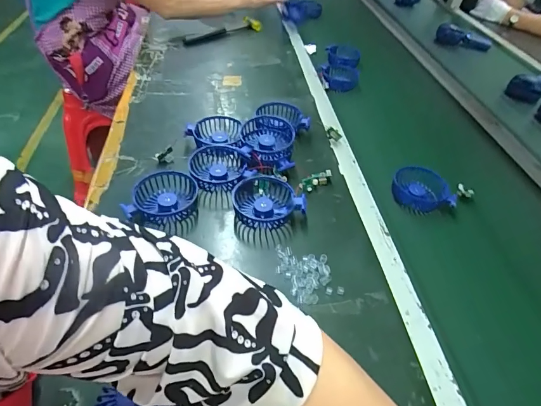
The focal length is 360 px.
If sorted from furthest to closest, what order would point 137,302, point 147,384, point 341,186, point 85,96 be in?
point 85,96 > point 341,186 > point 147,384 > point 137,302

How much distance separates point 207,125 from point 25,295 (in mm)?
506

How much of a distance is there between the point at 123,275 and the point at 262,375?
0.109 m

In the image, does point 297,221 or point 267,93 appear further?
point 267,93

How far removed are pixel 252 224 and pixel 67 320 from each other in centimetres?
34.2

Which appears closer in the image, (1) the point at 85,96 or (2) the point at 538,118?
(2) the point at 538,118

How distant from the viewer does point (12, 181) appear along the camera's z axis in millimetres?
171

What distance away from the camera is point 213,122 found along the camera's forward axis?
26.14 inches

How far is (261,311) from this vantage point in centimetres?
24.2

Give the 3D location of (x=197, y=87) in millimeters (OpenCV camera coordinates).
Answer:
(-156, -247, 773)

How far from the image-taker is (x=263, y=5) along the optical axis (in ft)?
3.273

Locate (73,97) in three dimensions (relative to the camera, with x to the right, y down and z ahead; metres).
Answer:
(-0.592, -0.318, 1.085)

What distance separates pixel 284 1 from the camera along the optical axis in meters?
0.992

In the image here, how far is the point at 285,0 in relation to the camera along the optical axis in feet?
3.249

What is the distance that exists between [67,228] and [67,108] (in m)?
1.170

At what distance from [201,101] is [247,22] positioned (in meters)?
0.401

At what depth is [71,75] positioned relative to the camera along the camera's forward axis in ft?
3.315

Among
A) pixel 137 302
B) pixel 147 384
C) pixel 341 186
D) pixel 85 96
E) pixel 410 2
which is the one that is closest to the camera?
pixel 137 302

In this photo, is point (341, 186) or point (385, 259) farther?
point (341, 186)

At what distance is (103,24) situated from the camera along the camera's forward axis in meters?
0.995

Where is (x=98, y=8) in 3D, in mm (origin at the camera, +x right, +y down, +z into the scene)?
(-454, -514, 953)

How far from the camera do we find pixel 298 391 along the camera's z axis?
23.9cm

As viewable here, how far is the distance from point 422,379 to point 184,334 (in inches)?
11.09
